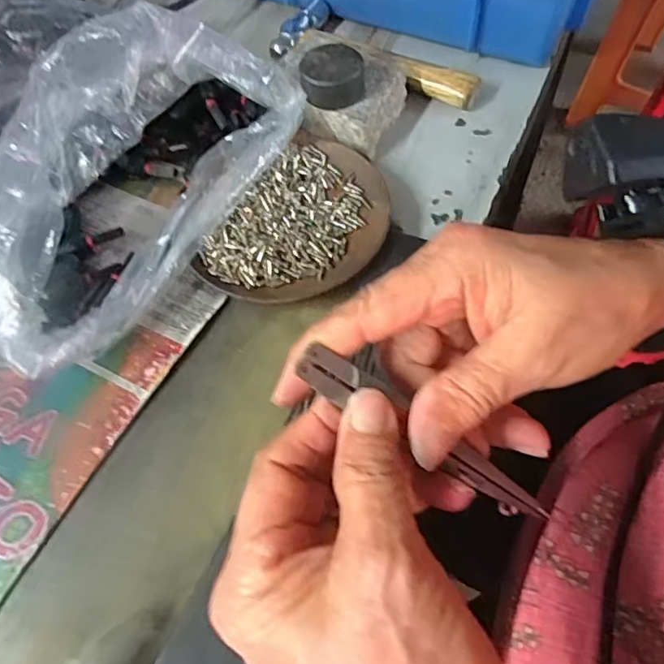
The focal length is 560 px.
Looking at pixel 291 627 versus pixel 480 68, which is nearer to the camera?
pixel 291 627

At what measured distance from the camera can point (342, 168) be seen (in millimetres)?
326

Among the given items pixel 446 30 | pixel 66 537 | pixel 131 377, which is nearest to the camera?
pixel 66 537

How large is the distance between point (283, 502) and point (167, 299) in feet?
0.512

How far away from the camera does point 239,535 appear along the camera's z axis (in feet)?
0.582

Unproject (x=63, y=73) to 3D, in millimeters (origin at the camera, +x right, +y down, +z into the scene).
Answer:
(-139, -135, 283)

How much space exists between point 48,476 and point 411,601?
184 millimetres

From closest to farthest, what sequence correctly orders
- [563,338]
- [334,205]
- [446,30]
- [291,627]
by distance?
[291,627]
[563,338]
[334,205]
[446,30]

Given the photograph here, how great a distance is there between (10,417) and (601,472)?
1.051ft

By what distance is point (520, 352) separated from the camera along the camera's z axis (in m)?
0.187

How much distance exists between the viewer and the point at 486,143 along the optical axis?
346 millimetres

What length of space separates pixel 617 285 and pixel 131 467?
21.6 cm

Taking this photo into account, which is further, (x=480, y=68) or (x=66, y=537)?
(x=480, y=68)

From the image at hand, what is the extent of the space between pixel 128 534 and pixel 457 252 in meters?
0.182

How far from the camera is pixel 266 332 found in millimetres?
290

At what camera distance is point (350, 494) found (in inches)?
6.94

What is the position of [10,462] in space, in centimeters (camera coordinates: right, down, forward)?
(-14.7, 5.7, 26.9)

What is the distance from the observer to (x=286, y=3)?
0.425m

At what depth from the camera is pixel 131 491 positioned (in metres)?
0.260

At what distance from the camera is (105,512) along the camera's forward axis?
0.256 m

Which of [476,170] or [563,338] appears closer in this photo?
[563,338]

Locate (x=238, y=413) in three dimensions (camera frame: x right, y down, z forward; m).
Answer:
(-0.044, 0.036, 0.271)

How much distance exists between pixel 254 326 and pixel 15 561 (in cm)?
14.1
